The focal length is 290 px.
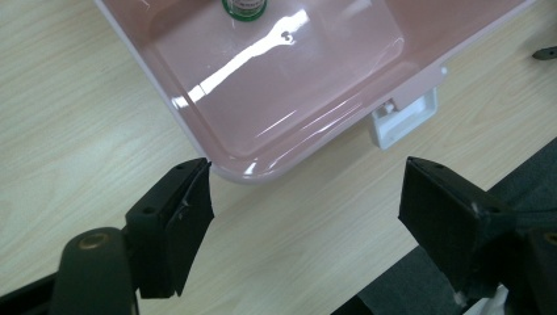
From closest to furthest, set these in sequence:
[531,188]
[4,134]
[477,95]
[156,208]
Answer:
[156,208] → [4,134] → [477,95] → [531,188]

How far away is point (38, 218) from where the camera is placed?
23.1 cm

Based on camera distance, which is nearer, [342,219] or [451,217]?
[451,217]

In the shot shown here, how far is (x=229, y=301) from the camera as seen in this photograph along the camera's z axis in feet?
0.862

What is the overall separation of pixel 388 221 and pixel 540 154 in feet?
0.946

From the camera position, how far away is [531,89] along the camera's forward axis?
307mm

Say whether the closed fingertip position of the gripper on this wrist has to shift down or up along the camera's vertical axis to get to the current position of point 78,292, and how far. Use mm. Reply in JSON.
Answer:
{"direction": "down", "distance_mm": 16}

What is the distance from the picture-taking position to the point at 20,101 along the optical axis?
22.4cm

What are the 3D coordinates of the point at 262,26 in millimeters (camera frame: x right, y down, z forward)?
(-15, -116, 253)

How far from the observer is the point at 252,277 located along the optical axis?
265mm

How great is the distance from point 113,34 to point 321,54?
177mm

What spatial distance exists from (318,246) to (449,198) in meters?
0.212

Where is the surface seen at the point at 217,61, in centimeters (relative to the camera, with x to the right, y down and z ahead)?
(-5.3, -8.4, 24.8)

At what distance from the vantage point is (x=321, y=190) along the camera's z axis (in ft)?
0.891

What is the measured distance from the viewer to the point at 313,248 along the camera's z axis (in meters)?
0.274

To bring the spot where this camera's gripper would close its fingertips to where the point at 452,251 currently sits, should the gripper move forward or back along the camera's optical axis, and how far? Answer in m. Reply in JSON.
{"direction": "back", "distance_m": 0.037}

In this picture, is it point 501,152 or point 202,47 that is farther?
point 501,152

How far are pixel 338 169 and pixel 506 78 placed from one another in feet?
0.691

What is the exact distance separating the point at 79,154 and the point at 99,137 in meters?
0.021

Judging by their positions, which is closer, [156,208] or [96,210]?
[156,208]

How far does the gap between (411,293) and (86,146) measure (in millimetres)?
419

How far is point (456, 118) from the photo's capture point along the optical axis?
293 mm

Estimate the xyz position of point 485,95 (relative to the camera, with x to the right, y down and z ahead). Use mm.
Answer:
(217, -66, 297)

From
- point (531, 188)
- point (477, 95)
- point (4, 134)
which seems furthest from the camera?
point (531, 188)

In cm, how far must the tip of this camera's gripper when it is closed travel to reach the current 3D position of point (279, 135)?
15.0

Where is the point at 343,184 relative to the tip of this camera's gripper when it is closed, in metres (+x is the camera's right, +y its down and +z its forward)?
(0.053, 0.018, 0.162)

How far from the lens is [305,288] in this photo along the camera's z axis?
275 mm
